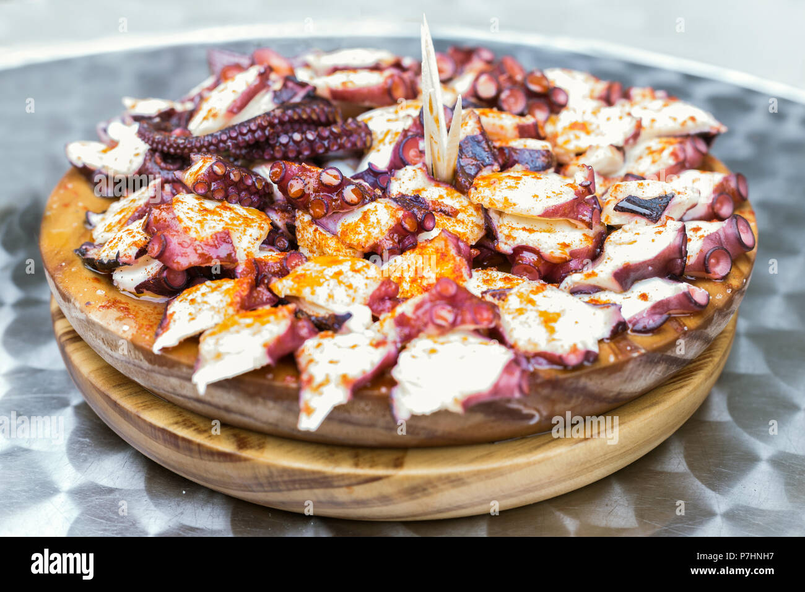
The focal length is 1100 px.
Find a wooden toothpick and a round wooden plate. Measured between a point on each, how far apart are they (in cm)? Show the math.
Wooden toothpick: pixel (435, 116), depth: about 32.8 cm
Round wooden plate: pixel (368, 404), depth: about 27.6 cm
Gap across the image: about 8.3 cm
Depth gap = 32.8 - 27.6 = 5.2 cm
Straight-line distance = sqrt(gap across the image^2 + depth gap^2) = sqrt(8.3^2 + 5.2^2) = 9.8 cm
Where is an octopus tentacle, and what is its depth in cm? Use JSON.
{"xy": [238, 130], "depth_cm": 33.3}
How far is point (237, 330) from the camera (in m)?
0.28
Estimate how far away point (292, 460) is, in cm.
28.8
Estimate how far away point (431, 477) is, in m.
0.28
